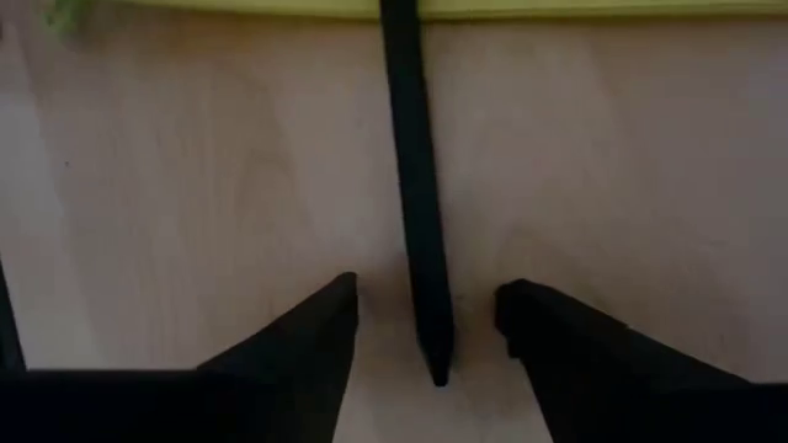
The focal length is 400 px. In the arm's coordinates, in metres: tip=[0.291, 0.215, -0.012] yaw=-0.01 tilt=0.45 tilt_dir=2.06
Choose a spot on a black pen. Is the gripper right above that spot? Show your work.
Black pen: pixel (416, 185)
Where the gripper would land: (434, 290)
Gap right in the image ≈ -0.003 m
Gap up in the image ≈ 0.028 m
Image right, in the arm's axes = (cos(yaw), sin(yaw)) = (cos(-0.01), sin(-0.01)) = (1.000, -0.010)
Image up, in the arm's axes = (-sin(yaw), cos(yaw)) = (0.010, 1.000)
Move = gap right * image right + gap up * image up = -0.003 * (1.000, -0.010) + 0.028 * (0.010, 1.000) = (-0.003, 0.028) m
Target = tip + move = (0.291, 0.215) + (-0.003, 0.028) = (0.288, 0.243) m
Distance to move = sqrt((-0.003)^2 + 0.028^2) = 0.028 m
Lined up (within 0.02 m)? 0.028 >= 0.02, so no
